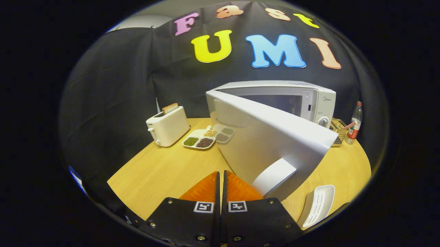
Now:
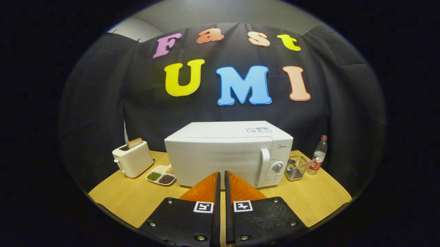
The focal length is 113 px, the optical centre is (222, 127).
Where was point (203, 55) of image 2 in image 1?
[228, 26]
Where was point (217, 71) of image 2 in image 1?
[247, 38]
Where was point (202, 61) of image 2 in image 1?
[229, 31]
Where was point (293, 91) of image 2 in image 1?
[324, 58]
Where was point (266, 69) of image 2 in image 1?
[294, 38]
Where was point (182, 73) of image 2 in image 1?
[210, 42]
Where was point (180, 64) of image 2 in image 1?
[207, 36]
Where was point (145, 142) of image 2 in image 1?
[181, 107]
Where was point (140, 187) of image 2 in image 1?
[175, 156]
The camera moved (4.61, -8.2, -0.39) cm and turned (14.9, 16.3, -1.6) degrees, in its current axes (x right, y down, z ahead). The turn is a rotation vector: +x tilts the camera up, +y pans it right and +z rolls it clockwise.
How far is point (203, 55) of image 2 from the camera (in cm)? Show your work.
Match in image 1: (228, 26)
Lens distortion: too large to triangulate
Depth ≈ 66.0 cm
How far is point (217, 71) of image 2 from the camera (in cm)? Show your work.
Match in image 1: (247, 38)
Lens distortion: too large to triangulate
Depth ≈ 67.6 cm
